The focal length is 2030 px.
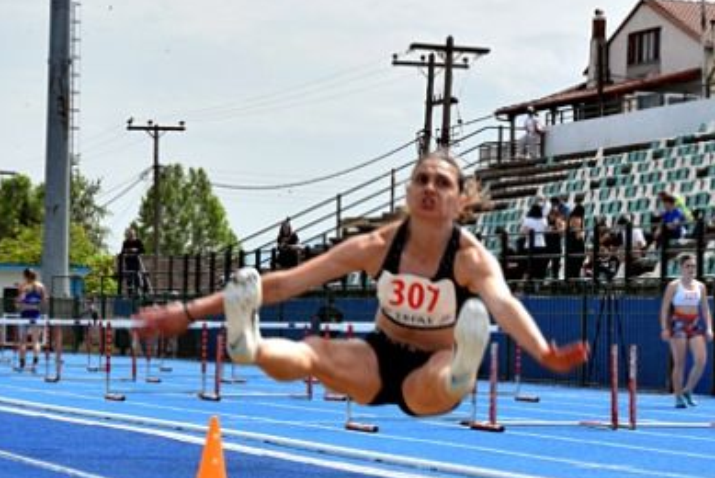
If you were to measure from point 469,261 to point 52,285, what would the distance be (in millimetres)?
41916

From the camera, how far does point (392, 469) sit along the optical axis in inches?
655

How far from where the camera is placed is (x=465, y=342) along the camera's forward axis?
6822 mm

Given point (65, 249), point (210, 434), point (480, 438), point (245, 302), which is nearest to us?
point (245, 302)

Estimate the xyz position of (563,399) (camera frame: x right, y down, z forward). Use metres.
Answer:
(2.98, 2.33, 29.28)

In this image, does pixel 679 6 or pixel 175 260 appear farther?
pixel 679 6

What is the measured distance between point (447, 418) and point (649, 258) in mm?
10707

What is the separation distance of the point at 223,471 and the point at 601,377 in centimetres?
1946

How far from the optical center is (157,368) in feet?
134

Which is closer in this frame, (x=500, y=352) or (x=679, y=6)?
(x=500, y=352)

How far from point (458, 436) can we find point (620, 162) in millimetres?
22765

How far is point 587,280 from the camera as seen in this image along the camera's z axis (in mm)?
33599

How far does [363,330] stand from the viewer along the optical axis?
26542 mm

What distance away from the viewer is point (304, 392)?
29.5m

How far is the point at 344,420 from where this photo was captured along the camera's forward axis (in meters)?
23.3

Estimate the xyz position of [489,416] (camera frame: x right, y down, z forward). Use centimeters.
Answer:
(147, 197, 2244)

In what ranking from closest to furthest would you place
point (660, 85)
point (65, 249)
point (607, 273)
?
point (607, 273) → point (65, 249) → point (660, 85)

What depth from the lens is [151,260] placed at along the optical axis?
171ft

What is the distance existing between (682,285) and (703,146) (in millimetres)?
15657

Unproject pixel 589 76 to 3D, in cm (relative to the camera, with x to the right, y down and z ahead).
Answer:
(884, -621, 7732)

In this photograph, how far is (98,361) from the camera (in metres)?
44.3

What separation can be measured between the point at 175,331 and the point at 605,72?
67791 mm

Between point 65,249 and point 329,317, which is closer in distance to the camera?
point 329,317
